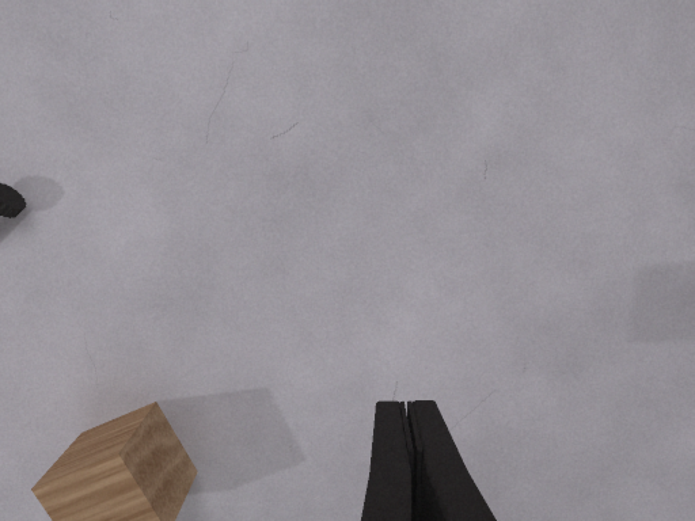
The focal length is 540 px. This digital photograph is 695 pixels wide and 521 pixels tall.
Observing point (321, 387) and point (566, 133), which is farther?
point (321, 387)

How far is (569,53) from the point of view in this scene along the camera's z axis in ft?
0.452

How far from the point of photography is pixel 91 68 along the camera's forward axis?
0.141 metres

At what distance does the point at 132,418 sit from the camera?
160 millimetres

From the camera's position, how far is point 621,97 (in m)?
0.140

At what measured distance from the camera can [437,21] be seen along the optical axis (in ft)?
0.448

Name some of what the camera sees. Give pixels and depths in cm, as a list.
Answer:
- cube (120, 472): 14.1 cm

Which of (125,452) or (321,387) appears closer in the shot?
(125,452)

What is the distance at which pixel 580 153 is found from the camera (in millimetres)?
144

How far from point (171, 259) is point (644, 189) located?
0.431 feet

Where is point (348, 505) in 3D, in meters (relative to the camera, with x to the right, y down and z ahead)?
(0.000, 0.078, 0.173)

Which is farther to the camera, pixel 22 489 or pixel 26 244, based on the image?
pixel 22 489

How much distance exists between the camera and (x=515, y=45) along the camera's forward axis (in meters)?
0.138

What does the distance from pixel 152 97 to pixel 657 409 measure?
0.170 m

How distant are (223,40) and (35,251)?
0.080 meters

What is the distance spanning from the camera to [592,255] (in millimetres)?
151

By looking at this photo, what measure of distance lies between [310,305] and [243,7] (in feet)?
0.266

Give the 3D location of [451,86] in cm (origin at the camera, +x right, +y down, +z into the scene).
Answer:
(2.7, -4.5, 14.0)
